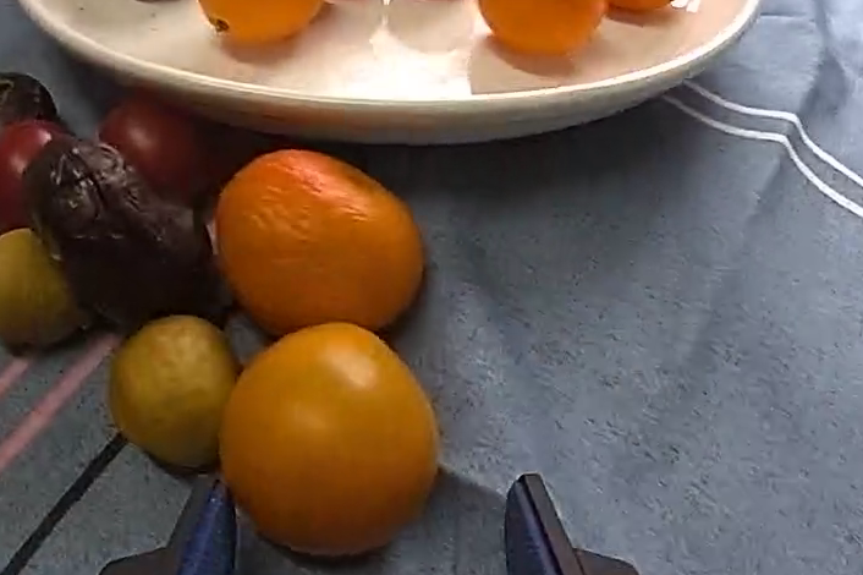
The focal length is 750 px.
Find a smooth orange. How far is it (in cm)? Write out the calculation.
Location: (324, 423)
Endpoints: (257, 356), (398, 528)
Span in the image = sqrt((398 - 257)^2 + (528 - 356)^2) = 222 px
True span ≈ 3.7 cm
Distance = focal length * true span / span in the image = 750 * 3.7 / 222 = 12.5 cm
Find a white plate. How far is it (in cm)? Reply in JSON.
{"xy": [406, 65], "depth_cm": 20.8}
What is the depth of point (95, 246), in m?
0.13
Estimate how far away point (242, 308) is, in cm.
15.2
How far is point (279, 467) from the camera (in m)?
0.12
